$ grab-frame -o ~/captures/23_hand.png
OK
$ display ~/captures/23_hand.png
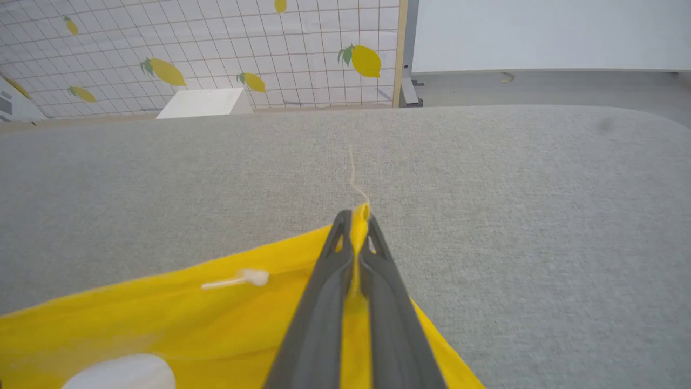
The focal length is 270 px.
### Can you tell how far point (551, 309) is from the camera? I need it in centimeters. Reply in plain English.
The z-distance from the camera to point (551, 309) is 15.8 centimeters.

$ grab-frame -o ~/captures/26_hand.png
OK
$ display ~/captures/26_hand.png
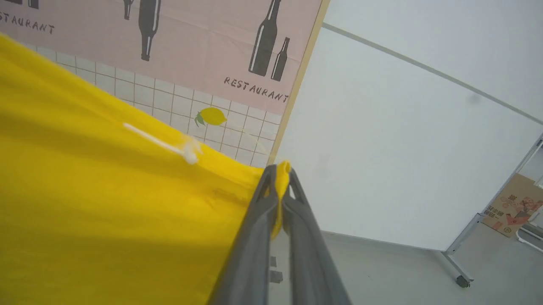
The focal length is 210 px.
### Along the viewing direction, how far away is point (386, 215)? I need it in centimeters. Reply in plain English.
The estimated depth of point (386, 215) from the camera is 99.0 centimeters.

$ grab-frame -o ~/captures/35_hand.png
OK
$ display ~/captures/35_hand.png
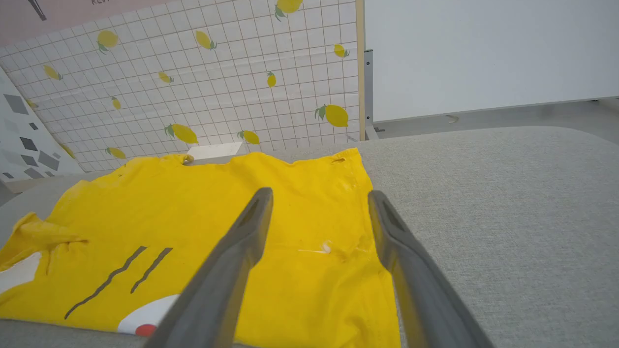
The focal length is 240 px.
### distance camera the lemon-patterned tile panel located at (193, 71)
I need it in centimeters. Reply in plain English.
The camera is separated from the lemon-patterned tile panel located at (193, 71) by 80.5 centimeters.

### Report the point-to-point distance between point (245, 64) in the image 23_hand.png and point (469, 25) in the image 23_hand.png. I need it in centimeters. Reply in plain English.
Straight-line distance, point (245, 64) in the image 23_hand.png to point (469, 25) in the image 23_hand.png: 68.5 centimeters.

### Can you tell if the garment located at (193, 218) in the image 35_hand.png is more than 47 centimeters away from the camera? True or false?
False.

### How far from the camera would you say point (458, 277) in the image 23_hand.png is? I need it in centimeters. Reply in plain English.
From where the picture was taken, point (458, 277) in the image 23_hand.png is about 17.3 centimeters away.

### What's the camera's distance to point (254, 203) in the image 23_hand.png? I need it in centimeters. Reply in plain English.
The scene depth at point (254, 203) in the image 23_hand.png is 22.3 centimeters.

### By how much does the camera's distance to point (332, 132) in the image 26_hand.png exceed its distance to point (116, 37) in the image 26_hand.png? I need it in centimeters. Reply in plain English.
Compared with point (116, 37) in the image 26_hand.png, point (332, 132) in the image 26_hand.png is farther from the lens by 30.4 centimeters.

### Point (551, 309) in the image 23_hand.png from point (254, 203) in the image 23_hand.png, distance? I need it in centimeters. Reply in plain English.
distance from point (551, 309) in the image 23_hand.png to point (254, 203) in the image 23_hand.png is roughly 22.1 centimeters

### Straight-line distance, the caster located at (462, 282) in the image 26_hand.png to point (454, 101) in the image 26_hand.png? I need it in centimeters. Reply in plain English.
The actual distance between the caster located at (462, 282) in the image 26_hand.png and point (454, 101) in the image 26_hand.png is close to 95.7 centimeters.

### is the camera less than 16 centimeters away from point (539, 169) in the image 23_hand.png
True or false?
False.

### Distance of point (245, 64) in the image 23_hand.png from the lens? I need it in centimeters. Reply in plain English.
The image puts point (245, 64) in the image 23_hand.png at a depth of 75.6 centimeters.

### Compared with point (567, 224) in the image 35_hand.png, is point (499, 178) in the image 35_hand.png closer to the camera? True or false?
False.

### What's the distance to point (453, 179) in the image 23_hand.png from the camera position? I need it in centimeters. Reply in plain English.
The range from the camera to point (453, 179) in the image 23_hand.png is 22.8 centimeters.

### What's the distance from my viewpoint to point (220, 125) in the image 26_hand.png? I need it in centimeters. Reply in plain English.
Looking through the camera, point (220, 125) in the image 26_hand.png is about 59.3 centimeters away.

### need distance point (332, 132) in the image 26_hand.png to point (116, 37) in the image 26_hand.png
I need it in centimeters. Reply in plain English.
distance from point (332, 132) in the image 26_hand.png to point (116, 37) in the image 26_hand.png is roughly 70.9 centimeters

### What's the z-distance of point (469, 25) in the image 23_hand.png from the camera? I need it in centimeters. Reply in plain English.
The z-distance from the camera to point (469, 25) in the image 23_hand.png is 80.2 centimeters.

